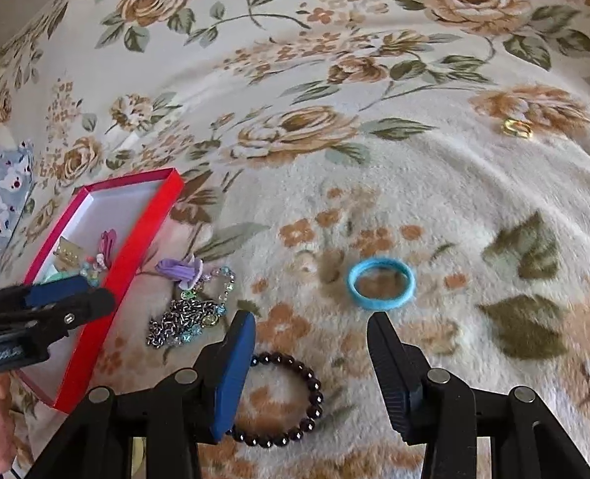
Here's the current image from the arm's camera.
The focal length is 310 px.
nearer of the spot at (x=459, y=116) and the spot at (x=234, y=165):
the spot at (x=459, y=116)
nearer of the spot at (x=202, y=82) and the spot at (x=62, y=273):
the spot at (x=62, y=273)
nearer of the spot at (x=75, y=111) and the spot at (x=339, y=133):
the spot at (x=339, y=133)
the spot at (x=94, y=115) camera range:
20.1 inches
distance the spot at (x=234, y=165) to the spot at (x=75, y=111):
19.9 inches
